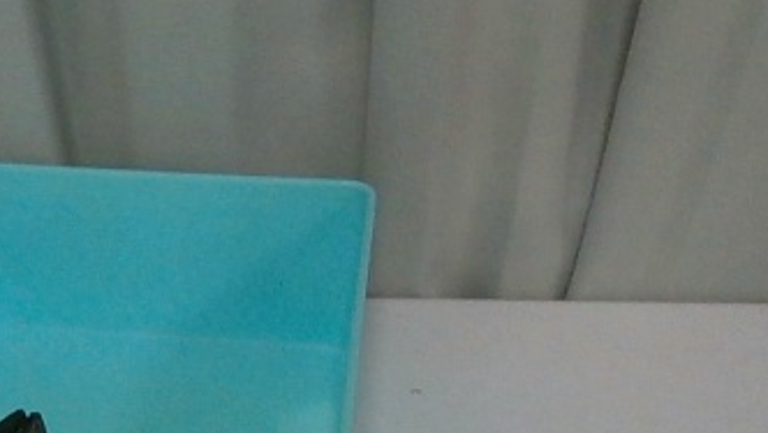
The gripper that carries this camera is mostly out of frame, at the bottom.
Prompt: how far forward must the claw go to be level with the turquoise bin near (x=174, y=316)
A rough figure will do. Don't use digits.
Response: thirteen inches

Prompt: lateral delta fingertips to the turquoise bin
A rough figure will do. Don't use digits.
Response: three inches left

